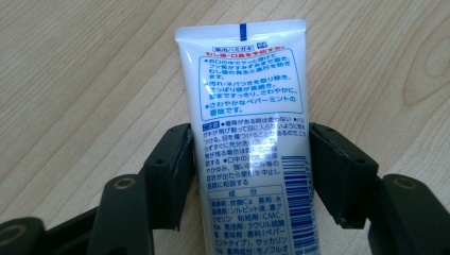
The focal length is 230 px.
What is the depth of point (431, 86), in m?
0.113
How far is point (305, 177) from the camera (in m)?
0.082
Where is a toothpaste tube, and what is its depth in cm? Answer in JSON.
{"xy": [249, 132], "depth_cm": 8.5}
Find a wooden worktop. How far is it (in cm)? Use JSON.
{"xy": [80, 80], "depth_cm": 11.5}
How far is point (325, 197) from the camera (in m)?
0.080
